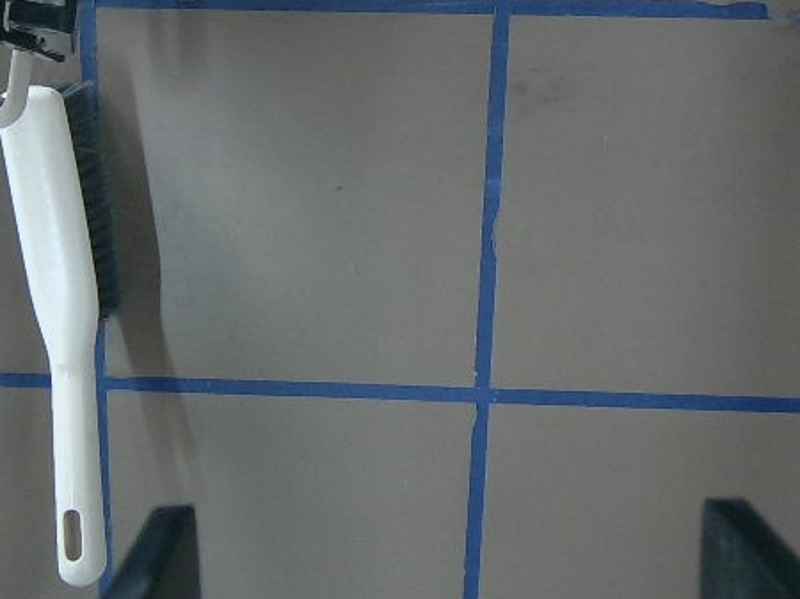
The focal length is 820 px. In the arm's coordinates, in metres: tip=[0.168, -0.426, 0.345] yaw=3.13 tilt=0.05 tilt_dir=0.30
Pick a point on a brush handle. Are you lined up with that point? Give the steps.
Brush handle: at (38, 141)
Spot straight below the gripper: (430, 256)
Offset right in the picture ≈ -0.213 m
Offset up in the picture ≈ 0.075 m
Picture right, in the arm's axes = (cos(yaw), sin(yaw)) = (cos(3.13), sin(3.13)) = (-1.000, 0.012)
Picture up, in the arm's axes = (-sin(yaw), cos(yaw)) = (-0.012, -1.000)
Move = offset right × picture right + offset up × picture up = -0.213 × (-1.000, 0.012) + 0.075 × (-0.012, -1.000) = (0.212, -0.078) m
Goal = tip + move = (0.168, -0.426) + (0.212, -0.078) = (0.380, -0.504) m
Distance to move = √(0.212² + (-0.078)²) = 0.226 m
Lined up (within 0.02 m)? 0.226 ≥ 0.02, so no
